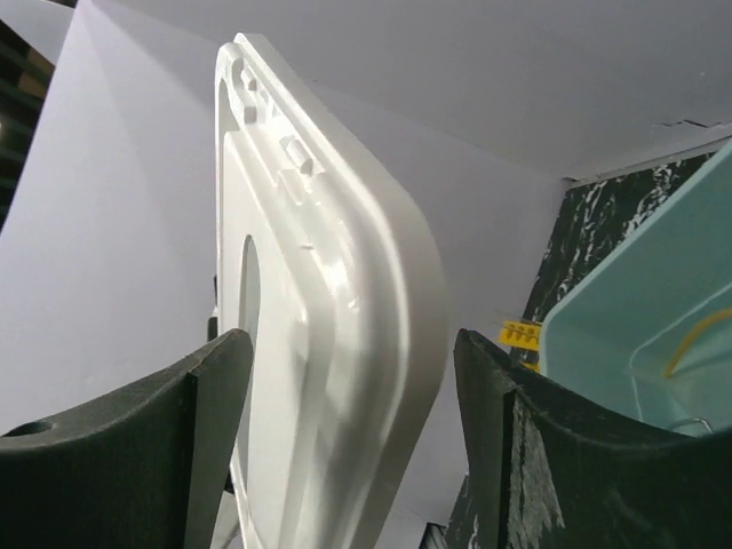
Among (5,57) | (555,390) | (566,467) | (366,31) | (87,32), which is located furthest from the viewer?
(5,57)

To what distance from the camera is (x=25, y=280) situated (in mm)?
888

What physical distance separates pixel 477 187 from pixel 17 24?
1.04 metres

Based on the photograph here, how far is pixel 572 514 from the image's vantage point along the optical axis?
6.2 cm

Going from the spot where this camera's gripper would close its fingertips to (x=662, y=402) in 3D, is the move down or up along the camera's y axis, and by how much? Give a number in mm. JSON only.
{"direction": "down", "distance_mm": 111}

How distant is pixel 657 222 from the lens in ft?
1.35

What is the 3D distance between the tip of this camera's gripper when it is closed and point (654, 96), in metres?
0.59

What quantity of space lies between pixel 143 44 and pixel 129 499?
1.00 meters

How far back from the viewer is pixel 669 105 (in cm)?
58.1

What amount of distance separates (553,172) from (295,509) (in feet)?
3.02

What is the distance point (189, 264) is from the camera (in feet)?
3.00

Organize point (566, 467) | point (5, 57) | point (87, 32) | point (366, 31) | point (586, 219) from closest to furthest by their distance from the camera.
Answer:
1. point (566, 467)
2. point (366, 31)
3. point (586, 219)
4. point (87, 32)
5. point (5, 57)

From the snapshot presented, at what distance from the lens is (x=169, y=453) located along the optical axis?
0.294 feet

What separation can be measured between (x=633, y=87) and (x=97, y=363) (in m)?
0.95

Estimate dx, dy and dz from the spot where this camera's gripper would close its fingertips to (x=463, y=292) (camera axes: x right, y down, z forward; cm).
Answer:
(19.6, 1.6, 81.8)

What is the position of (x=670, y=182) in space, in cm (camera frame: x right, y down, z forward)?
(40.1, -12.1, 64.0)

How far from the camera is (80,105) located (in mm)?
885

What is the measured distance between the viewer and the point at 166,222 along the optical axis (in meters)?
0.91

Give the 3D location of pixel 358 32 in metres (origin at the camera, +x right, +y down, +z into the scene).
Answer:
(-0.010, -0.339, 0.696)

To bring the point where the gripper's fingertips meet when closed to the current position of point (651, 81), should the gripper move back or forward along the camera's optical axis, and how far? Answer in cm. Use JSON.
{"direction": "forward", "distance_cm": 40.0}

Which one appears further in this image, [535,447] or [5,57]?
[5,57]

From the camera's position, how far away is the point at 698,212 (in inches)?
15.61

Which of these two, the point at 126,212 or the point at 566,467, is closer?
the point at 566,467

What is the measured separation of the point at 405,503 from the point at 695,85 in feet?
2.80

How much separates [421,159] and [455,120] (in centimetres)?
10.4

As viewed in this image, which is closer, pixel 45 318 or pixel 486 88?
pixel 486 88

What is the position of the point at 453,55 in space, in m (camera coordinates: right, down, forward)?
(0.117, -0.292, 0.658)
